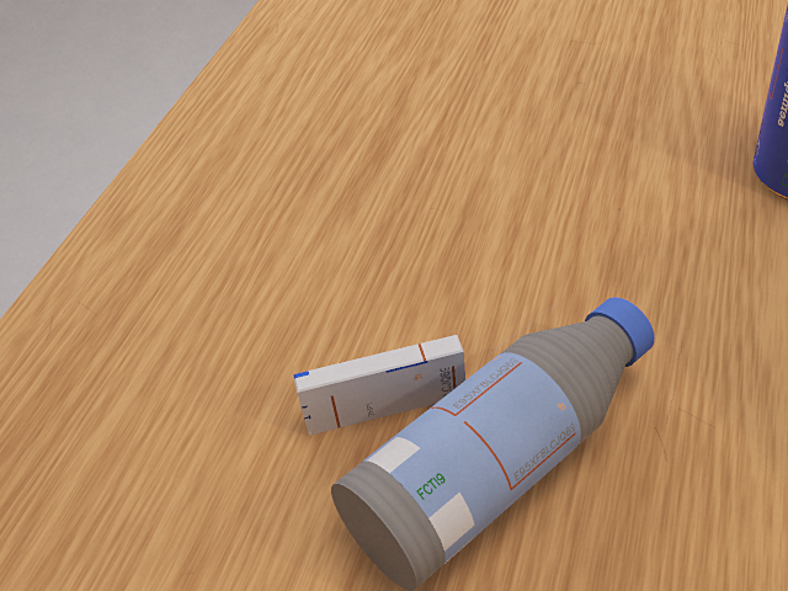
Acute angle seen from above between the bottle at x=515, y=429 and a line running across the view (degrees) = 41°
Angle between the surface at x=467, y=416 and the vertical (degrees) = 88°
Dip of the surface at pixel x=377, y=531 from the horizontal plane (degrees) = 90°
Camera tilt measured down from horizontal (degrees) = 45°
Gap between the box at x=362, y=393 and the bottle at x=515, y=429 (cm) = 1.3 cm
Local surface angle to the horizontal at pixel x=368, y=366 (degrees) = 2°
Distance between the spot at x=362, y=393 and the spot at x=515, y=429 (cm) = 8.3 cm
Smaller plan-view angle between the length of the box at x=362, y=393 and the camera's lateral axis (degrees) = 13°
